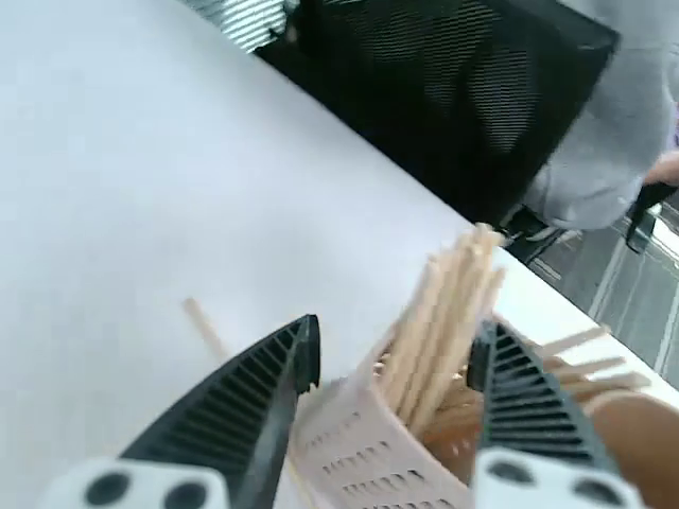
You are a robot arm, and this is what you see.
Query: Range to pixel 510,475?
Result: 0.075 m.
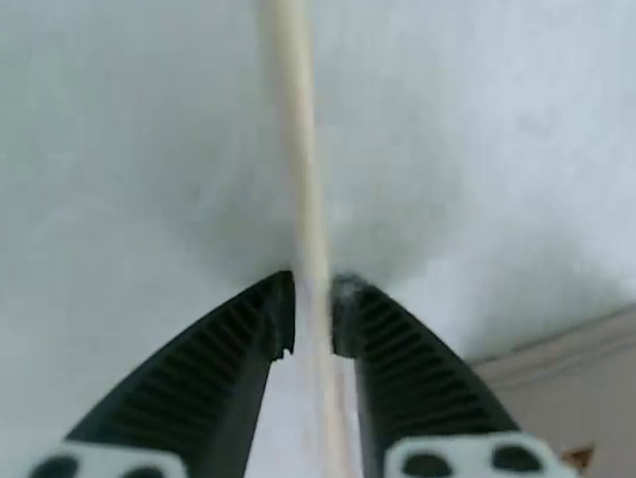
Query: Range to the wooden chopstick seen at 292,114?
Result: 0.118 m.
